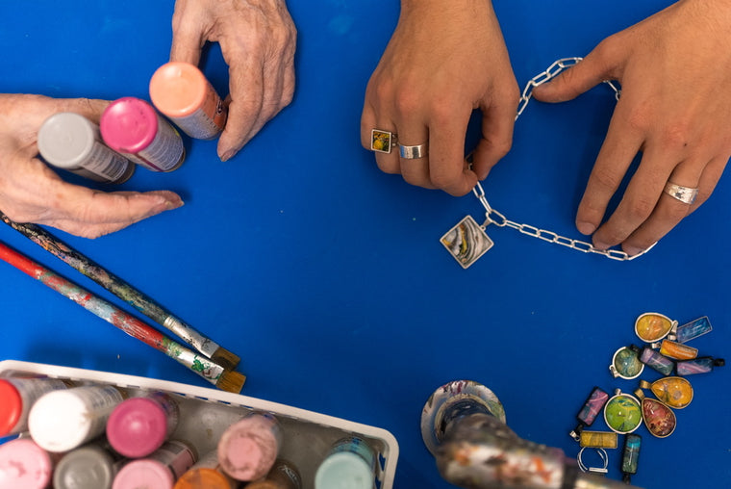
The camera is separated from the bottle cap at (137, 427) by 12 in.
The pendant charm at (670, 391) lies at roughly 15 in from the camera.
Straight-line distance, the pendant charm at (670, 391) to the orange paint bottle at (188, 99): 15 in.
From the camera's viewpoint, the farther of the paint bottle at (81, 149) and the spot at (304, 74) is the spot at (304, 74).
